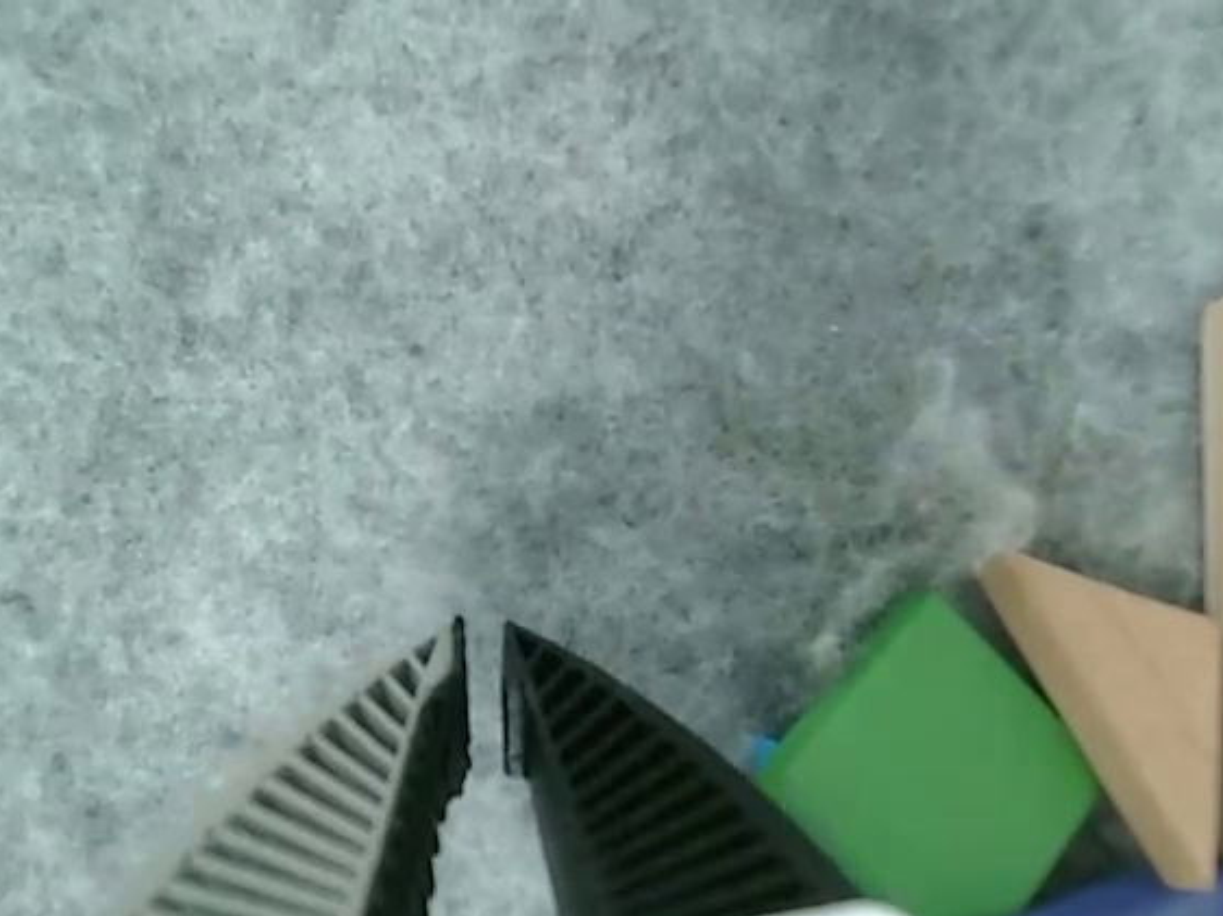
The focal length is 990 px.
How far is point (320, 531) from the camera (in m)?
0.129
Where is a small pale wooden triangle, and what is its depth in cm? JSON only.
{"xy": [1126, 664], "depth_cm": 11.8}
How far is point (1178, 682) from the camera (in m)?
0.118
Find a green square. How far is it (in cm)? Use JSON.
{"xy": [932, 773], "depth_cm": 11.9}
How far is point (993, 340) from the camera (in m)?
0.129
